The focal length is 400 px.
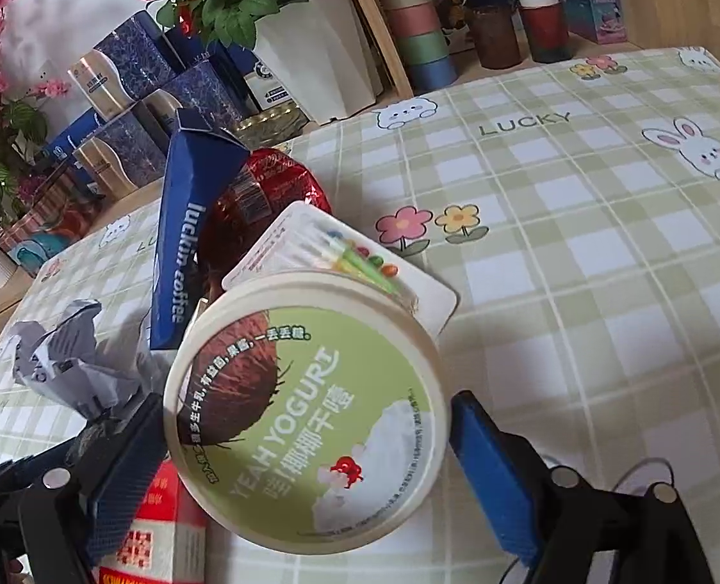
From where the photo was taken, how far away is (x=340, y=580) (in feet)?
0.44

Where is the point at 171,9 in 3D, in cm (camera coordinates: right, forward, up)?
(-22.4, 36.2, 36.1)

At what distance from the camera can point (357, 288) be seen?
101mm

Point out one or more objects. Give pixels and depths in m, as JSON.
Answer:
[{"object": "yogurt tub", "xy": [305, 422], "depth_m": 0.097}]

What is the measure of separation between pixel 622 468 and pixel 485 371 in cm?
8.2

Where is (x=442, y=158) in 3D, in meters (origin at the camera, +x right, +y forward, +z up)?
(0.073, 0.320, 0.113)

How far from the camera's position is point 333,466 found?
98mm

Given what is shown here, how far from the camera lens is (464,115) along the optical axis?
0.36 metres

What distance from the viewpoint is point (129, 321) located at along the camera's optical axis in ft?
1.08

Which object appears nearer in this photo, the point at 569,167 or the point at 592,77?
the point at 569,167

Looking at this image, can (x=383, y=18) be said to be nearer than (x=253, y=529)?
No

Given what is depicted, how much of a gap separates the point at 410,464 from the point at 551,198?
215mm

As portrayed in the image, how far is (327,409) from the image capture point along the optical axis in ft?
0.32

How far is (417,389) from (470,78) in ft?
1.76

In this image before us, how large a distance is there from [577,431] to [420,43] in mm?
499

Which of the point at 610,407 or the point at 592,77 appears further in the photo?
the point at 592,77

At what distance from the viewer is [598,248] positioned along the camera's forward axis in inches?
7.91

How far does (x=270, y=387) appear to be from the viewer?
3.79 inches
